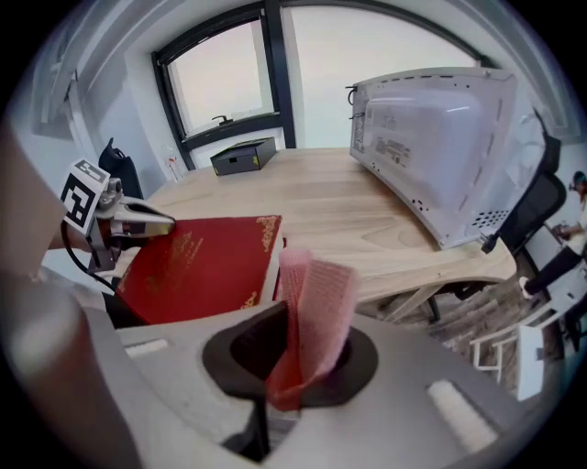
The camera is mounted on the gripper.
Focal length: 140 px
What depth does the camera see the point at (202, 122) at? No need to be exact. Spell it out.
eighty-one centimetres
How far does the point at (237, 187) sit from the point at (237, 140)? No need to be exact. Spell it out.
eighty-one centimetres
how much further is the point at (267, 170) than the point at (360, 205) from the cam
No need to be exact. Spell it out.
nineteen centimetres
At what distance from the camera does the point at (237, 140) appear? No need to be exact. Spell it out.
ninety centimetres
Say whether the point at (317, 179) sits closer to the lens than the point at (173, 235) does. (yes/no)
no
